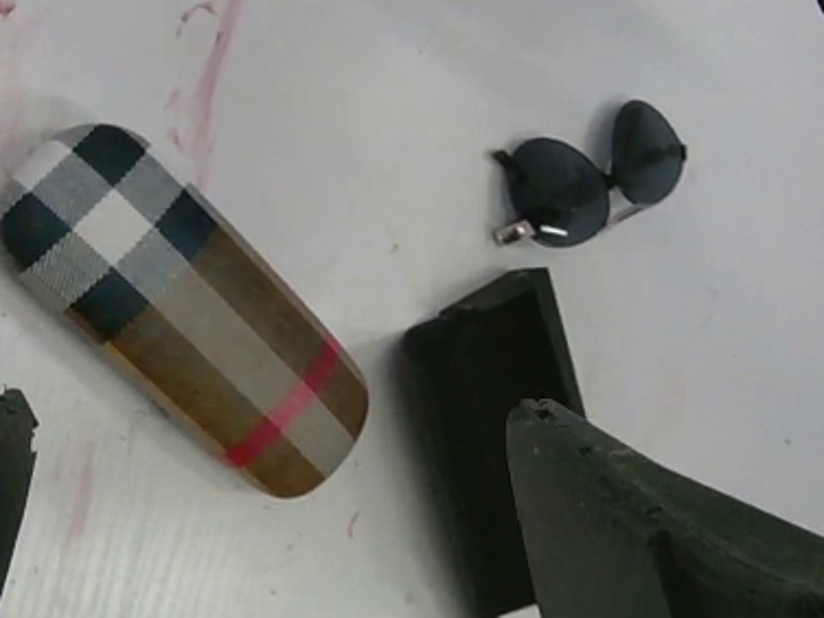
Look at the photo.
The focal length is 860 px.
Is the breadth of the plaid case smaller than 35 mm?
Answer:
No
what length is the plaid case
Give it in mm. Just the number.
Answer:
154
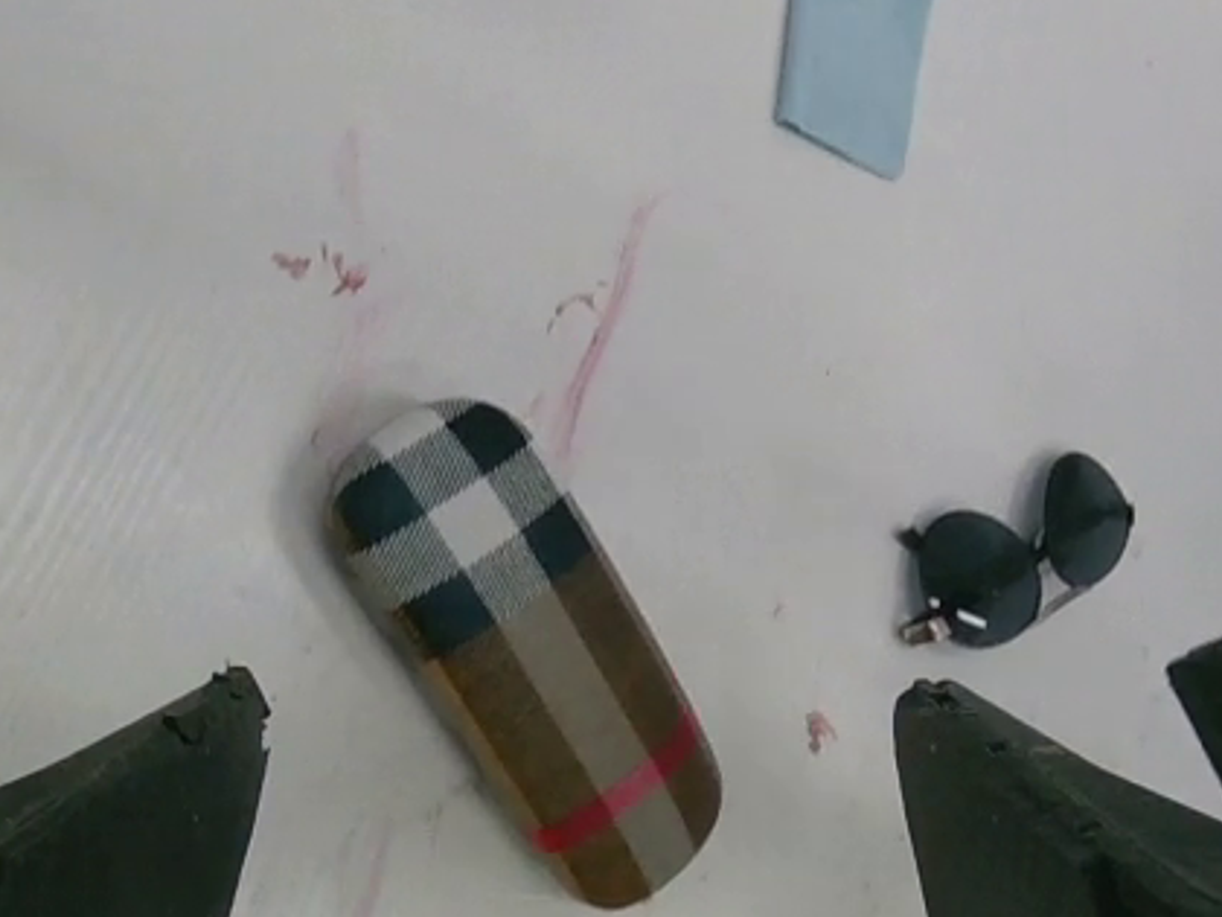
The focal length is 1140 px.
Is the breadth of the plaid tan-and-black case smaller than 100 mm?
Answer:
Yes
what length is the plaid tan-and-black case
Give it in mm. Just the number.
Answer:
155
